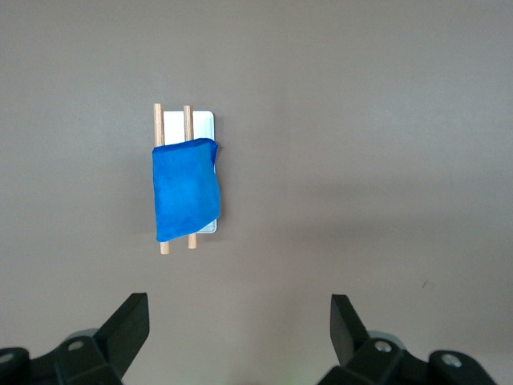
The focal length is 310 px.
Ignoring sideways offset, the blue towel seen at column 186, row 188 is ahead of the fingertips along the approach axis by 0.35 m.
The end effector points straight at the blue towel seen at column 186, row 188 after shifting 0.11 m left and 0.04 m up.
